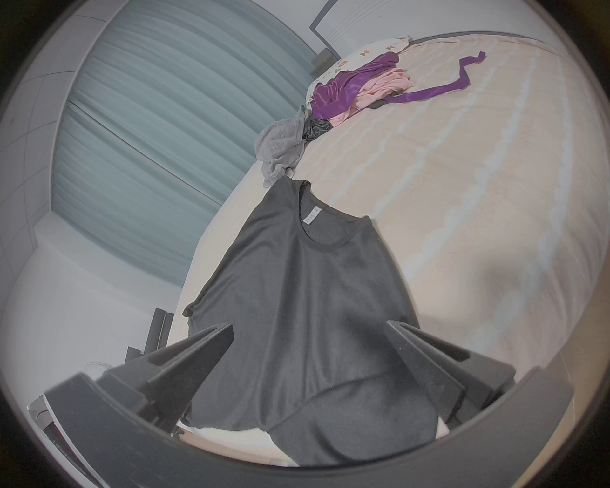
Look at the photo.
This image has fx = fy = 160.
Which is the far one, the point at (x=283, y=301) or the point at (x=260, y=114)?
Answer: point at (x=260, y=114)
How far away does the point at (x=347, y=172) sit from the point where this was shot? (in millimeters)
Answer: 249
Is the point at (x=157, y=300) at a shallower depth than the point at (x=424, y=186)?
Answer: no
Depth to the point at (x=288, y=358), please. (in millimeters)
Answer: 154
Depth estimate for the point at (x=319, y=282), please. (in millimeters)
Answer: 181
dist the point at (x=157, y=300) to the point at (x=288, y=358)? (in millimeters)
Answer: 2704
